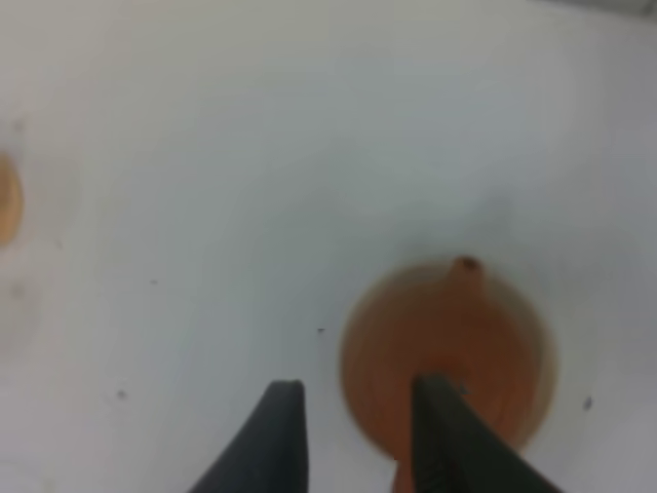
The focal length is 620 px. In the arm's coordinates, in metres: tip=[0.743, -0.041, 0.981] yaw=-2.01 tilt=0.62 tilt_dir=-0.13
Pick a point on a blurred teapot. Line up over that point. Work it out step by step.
Blurred teapot: at (453, 344)
Going straight down, the gripper lands at: (404, 380)
Gap right in the picture ~ 0.023 m
Gap up in the picture ~ 0.016 m
Picture right, in the arm's axes = (cos(yaw), sin(yaw)) = (cos(-2.01), sin(-2.01)) = (-0.425, -0.905)
Picture up, in the arm's axes = (-sin(yaw), cos(yaw)) = (0.905, -0.425)
Move = gap right * picture right + gap up * picture up = 0.023 * (-0.425, -0.905) + 0.016 * (0.905, -0.425) = (0.005, -0.028) m
Target = tip + move = (0.743, -0.041) + (0.005, -0.028) = (0.748, -0.069) m
Length of the move = sqrt(0.005**2 + (-0.028)**2) = 0.028 m
Lined up already (within 0.02 m)? 0.028 >= 0.02, so no
